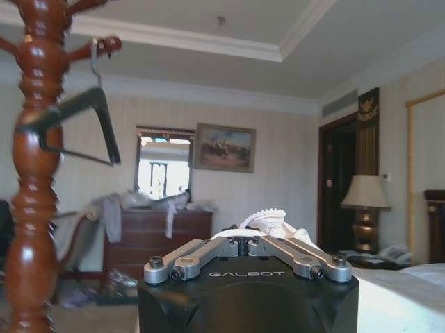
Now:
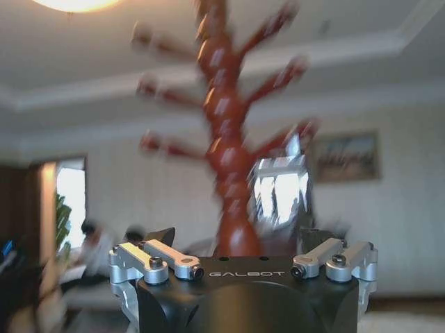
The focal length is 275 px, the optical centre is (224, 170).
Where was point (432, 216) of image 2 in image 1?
[284, 207]
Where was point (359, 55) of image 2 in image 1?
[246, 57]
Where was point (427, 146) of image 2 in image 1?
[290, 149]
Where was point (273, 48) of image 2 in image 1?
[172, 26]
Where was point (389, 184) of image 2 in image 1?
[257, 177]
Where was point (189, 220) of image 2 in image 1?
[59, 188]
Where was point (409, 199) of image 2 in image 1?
[270, 191]
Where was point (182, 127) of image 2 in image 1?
[66, 86]
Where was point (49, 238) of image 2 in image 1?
out of view
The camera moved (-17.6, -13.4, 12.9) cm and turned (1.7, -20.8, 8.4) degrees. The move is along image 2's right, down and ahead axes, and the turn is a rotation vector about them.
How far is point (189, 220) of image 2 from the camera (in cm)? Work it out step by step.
In image 1: (59, 188)
Lens distortion: small
With the camera's turn undone = (59, 188) rotated by (-1.7, 20.8, -8.4) degrees = (178, 208)
Disparity in y = 208 - 220 = -12 px
Pixels from centre = 208 - 170 = 38 px
Depth = (focal length × move down - pixels from centre × move ahead) / disparity = (275 × (-13.4) - 38 × 12.9) / (-12) = (-3685 - 490.2) / (-12) = -4175.2 / (-12) = 347.9 cm
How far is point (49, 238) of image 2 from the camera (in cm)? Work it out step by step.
In image 1: out of view, so can't triangulate
Estimated depth ≈ 408.9 cm
